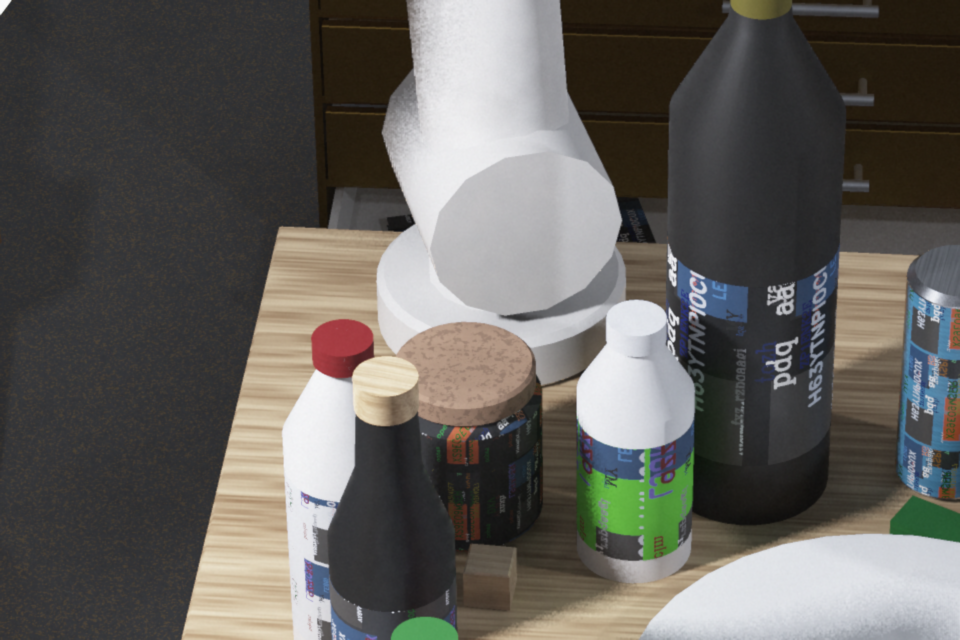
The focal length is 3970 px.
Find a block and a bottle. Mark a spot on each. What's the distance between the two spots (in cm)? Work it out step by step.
Block: pixel (926, 521), depth ≈ 206.5 cm
Bottle: pixel (756, 263), depth ≈ 198.3 cm
Difference in the image plane ≈ 16.3 cm
Depth difference = 206.5 - 198.3 = 8.2 cm
Distance = √(difference in the image plane² + depth difference²) = √(16.3² + 8.2²) = 18.2 cm
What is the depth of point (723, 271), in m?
1.99
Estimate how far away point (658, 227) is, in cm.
386.5
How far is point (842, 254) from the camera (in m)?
2.28
